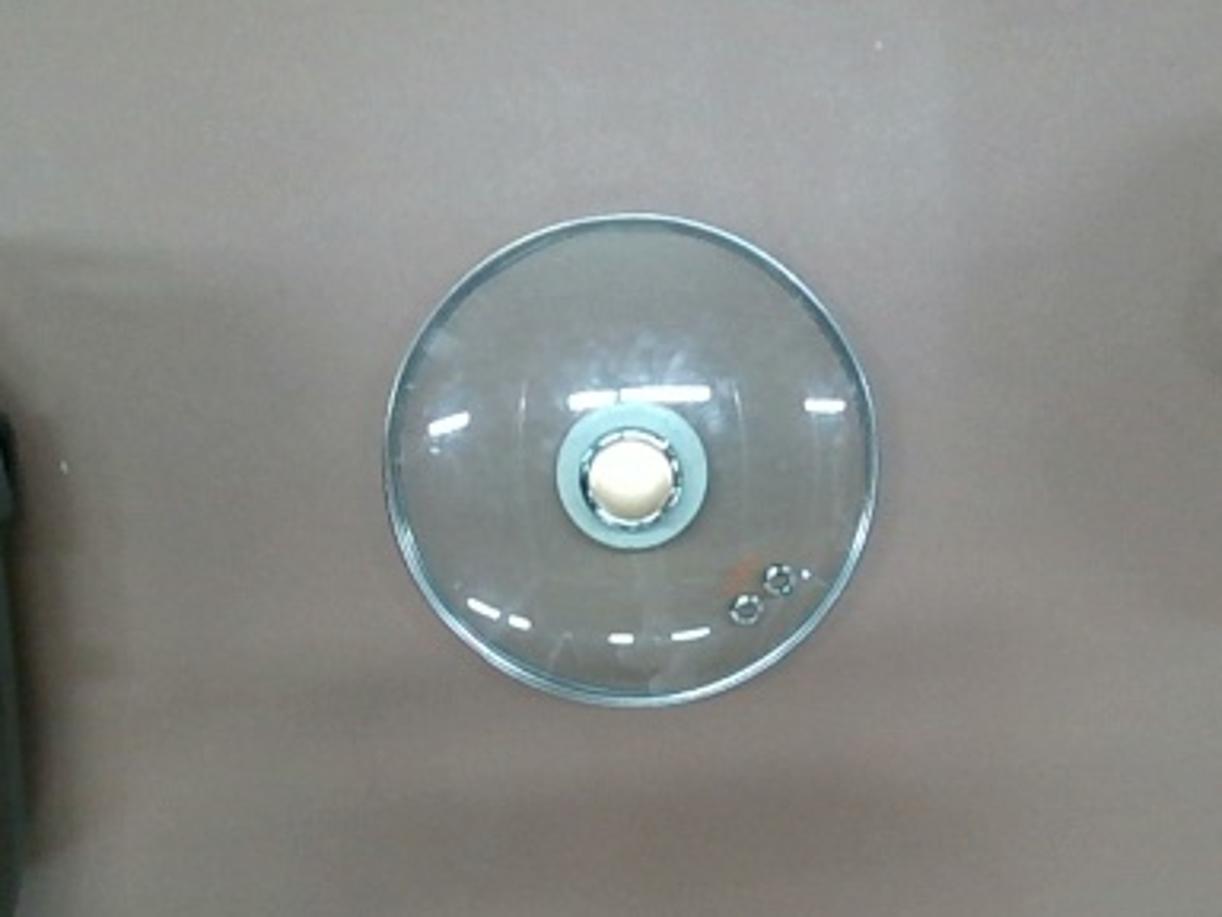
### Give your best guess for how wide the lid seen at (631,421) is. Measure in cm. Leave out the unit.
23.7

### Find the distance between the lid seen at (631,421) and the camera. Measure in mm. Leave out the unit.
567

